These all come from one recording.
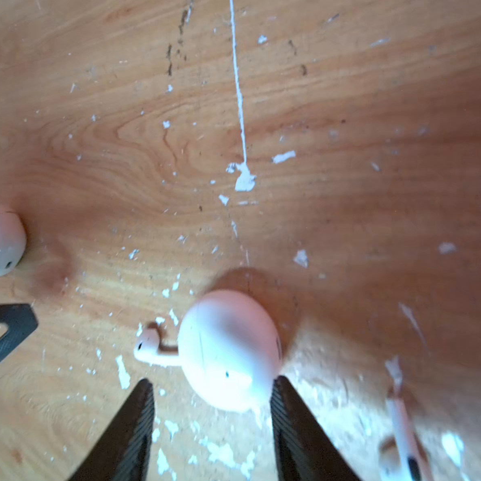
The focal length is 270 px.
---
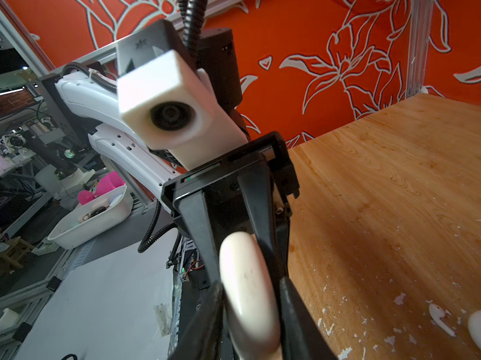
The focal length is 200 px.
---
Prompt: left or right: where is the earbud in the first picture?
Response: left

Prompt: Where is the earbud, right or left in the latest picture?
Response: right

